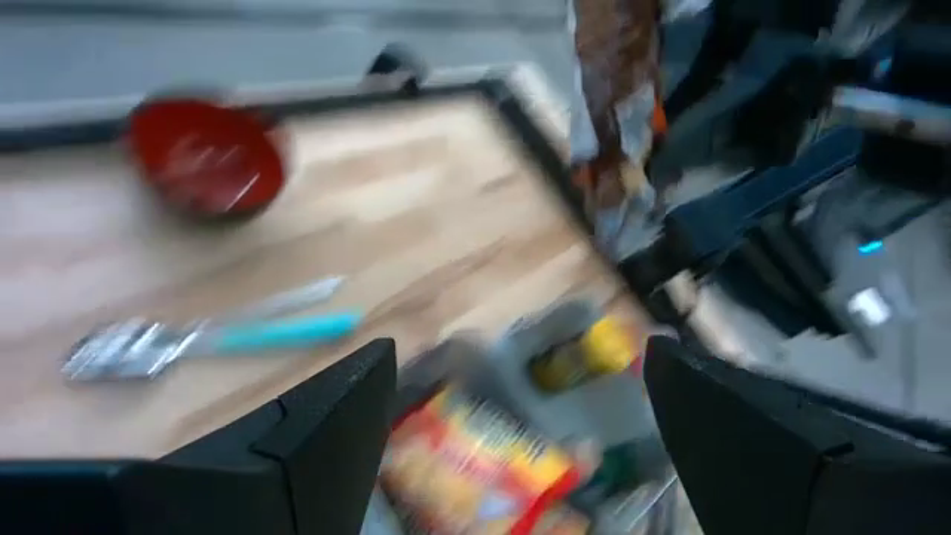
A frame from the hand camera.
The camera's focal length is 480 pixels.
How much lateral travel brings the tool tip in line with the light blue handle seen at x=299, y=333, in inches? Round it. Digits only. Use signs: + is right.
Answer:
-6
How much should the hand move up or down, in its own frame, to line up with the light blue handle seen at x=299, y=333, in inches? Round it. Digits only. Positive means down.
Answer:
5
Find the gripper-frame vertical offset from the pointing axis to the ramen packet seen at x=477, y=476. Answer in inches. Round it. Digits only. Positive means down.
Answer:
8
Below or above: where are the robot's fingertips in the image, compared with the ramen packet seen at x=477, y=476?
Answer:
above
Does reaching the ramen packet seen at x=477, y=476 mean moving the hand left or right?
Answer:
left
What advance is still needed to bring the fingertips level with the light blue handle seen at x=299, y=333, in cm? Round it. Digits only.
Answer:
25
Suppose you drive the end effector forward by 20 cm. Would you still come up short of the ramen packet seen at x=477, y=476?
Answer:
no
